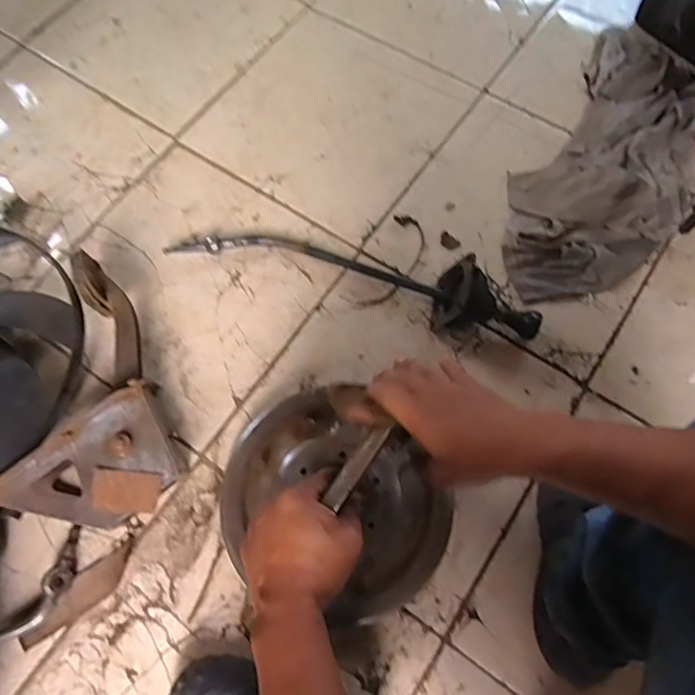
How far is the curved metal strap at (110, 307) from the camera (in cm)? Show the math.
Endpoints: (81, 249), (131, 380)
Physical span ~ 19.8 cm
Apparent span = sqrt((131 - 81)**2 + (380 - 249)**2) = 140 px
Focal length ~ 530 px
Depth = focal length * physical span / apparent span = 530 * 19.8 / 140 = 75.0 cm
